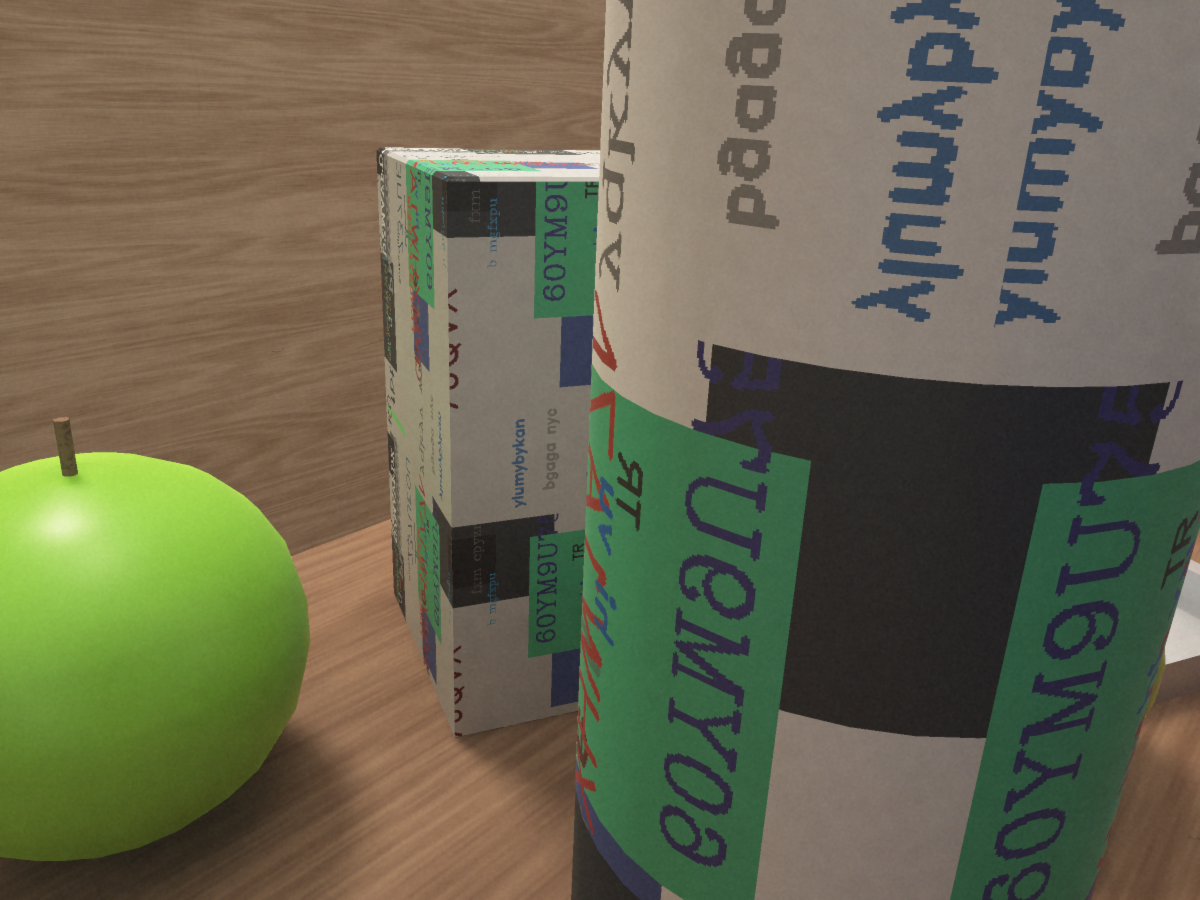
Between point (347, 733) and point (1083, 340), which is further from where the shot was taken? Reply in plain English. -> point (347, 733)
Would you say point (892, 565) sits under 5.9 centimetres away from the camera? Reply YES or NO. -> NO
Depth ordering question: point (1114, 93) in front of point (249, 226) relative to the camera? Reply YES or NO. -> YES
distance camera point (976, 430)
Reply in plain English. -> 8.8 centimetres or so.
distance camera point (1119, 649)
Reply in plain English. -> Roughly 10.2 centimetres from the viewpoint.
